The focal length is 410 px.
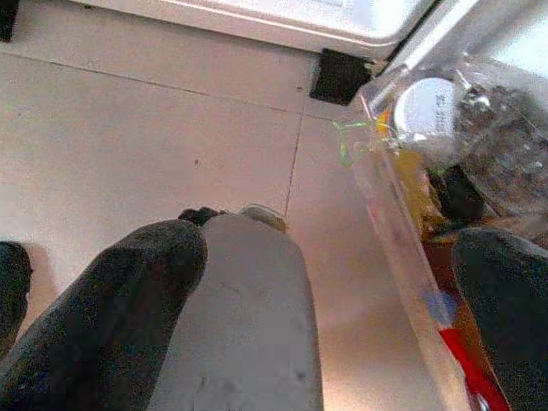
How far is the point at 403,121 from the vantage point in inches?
15.08

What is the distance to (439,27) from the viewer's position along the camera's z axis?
1.198 feet

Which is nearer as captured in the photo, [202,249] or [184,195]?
[202,249]

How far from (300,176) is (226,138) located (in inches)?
4.53

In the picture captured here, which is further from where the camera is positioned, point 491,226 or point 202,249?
point 491,226

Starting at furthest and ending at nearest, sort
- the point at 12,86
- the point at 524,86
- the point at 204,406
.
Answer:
the point at 12,86 > the point at 524,86 > the point at 204,406

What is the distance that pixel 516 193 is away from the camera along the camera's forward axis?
295 mm

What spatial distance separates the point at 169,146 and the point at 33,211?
0.19 metres

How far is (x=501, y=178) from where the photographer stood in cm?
30.5

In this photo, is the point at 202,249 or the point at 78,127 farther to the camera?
the point at 78,127

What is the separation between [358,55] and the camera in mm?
545

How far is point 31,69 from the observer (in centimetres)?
53.8

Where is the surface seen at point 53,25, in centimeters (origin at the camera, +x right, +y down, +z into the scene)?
(-29.3, -24.0, 54.4)

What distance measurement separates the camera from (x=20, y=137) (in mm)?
534

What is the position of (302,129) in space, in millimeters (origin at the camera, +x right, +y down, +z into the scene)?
(41, -108, 573)

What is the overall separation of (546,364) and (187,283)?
0.07 metres

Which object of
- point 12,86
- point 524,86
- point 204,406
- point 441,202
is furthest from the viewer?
point 12,86

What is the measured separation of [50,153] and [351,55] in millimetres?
422

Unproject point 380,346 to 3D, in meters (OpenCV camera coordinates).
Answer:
(0.150, 0.198, 0.565)

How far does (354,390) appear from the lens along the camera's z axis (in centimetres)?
55.8

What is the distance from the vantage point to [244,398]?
0.10 meters

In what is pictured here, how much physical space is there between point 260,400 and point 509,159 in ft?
0.91

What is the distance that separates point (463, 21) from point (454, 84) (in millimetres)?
57
